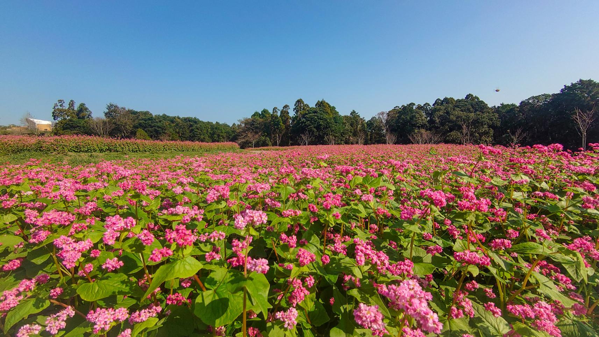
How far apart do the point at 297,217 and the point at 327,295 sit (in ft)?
2.79

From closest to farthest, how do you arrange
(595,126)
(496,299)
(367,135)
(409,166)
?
1. (496,299)
2. (409,166)
3. (595,126)
4. (367,135)

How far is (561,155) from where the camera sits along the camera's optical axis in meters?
4.72

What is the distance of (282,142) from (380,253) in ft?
191

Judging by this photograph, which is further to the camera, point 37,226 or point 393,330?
point 37,226

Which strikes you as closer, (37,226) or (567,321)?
(567,321)

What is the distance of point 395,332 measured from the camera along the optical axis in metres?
1.52

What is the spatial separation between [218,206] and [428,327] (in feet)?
7.38

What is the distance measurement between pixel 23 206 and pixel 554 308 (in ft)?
20.5

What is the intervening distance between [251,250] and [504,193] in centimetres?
406

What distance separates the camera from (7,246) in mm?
2250

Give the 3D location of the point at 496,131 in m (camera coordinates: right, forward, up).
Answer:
(33.94, 35.50, 6.30)

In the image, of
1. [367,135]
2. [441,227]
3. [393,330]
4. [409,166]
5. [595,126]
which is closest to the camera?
[393,330]

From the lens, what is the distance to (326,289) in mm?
2150

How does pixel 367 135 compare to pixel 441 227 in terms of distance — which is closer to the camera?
pixel 441 227

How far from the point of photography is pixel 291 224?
2.71 m

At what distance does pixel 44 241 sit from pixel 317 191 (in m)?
3.06

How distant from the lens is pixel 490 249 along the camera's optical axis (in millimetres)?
2389

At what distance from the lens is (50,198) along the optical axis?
2.95 metres

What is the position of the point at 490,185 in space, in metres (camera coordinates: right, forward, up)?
(3.51, 3.79, -0.31)

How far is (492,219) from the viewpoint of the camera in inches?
115

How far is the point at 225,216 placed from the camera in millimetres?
2781

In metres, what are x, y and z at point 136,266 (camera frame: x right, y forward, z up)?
(-1.53, 1.93, -0.92)
